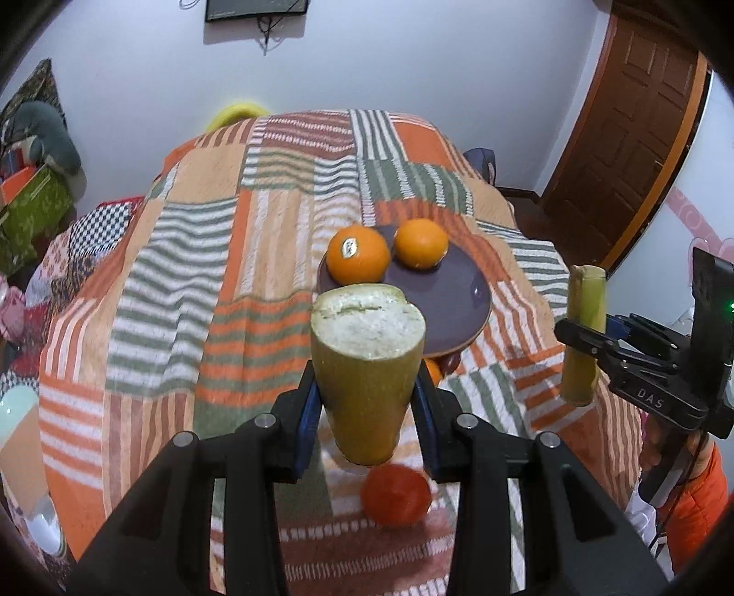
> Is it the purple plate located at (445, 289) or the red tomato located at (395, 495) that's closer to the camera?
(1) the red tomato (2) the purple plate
(1) the red tomato
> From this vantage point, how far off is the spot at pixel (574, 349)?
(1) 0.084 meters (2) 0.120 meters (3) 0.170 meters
(3) 0.170 meters
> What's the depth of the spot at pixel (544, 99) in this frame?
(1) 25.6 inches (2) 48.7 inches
(2) 48.7 inches
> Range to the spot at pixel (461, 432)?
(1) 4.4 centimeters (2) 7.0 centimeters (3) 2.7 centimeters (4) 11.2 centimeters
(2) 7.0 centimeters
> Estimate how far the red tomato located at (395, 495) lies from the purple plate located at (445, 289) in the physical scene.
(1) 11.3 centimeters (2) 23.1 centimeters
(2) 23.1 centimeters
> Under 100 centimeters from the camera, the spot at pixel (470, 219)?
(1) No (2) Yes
(2) Yes
